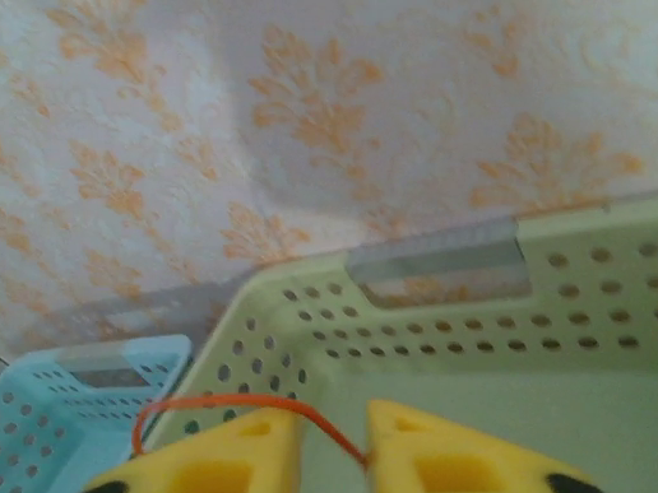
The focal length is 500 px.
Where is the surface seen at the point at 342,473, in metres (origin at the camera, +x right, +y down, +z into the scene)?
(0.007, 0.111, 0.245)

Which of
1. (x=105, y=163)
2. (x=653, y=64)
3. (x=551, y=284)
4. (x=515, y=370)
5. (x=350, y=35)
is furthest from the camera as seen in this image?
(x=105, y=163)

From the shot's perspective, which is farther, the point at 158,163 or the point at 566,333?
the point at 158,163

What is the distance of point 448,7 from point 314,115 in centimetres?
6.5

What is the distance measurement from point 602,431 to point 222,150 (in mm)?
197

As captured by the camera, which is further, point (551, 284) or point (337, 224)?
point (337, 224)

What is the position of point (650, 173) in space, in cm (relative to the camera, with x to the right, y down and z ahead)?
(10.8, -2.4, 16.4)

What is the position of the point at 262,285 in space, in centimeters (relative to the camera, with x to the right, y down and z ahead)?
(-3.5, 2.0, 26.0)

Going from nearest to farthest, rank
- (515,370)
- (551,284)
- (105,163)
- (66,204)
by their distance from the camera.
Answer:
(551,284)
(515,370)
(105,163)
(66,204)

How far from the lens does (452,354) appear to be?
0.796 feet

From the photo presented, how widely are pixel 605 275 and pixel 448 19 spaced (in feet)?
0.349

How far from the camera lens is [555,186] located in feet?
0.592

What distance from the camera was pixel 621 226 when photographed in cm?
16.4

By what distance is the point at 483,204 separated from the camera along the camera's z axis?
0.197 metres

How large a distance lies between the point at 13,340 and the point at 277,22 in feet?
1.655

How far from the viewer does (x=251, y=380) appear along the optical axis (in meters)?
0.252

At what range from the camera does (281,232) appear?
25.1 centimetres

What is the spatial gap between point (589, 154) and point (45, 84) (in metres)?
0.239

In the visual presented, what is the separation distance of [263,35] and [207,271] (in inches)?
6.31

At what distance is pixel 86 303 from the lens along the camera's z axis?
1.294ft

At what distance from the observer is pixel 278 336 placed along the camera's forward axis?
26.9cm

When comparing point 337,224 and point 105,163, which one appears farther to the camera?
point 105,163

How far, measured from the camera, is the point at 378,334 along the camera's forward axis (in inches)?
10.00
